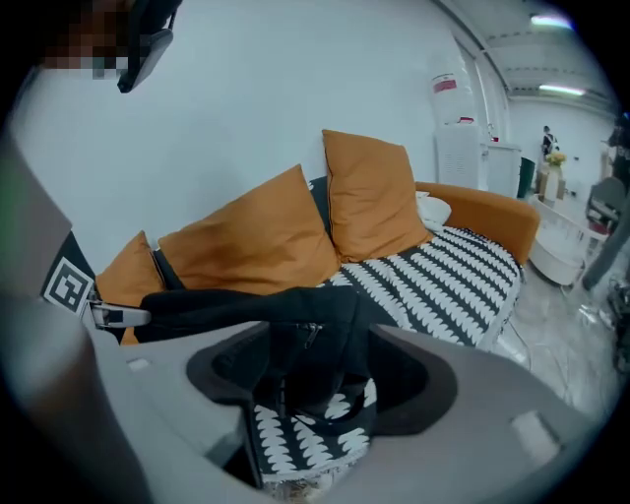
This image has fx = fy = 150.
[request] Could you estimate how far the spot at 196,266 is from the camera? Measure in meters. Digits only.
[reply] 0.357
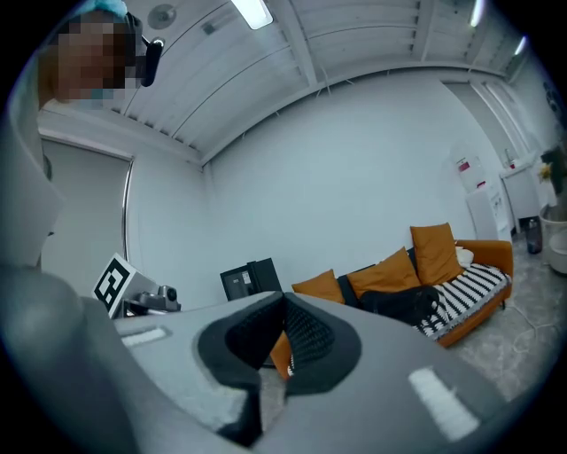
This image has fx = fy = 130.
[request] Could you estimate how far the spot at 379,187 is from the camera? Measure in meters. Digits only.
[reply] 1.079
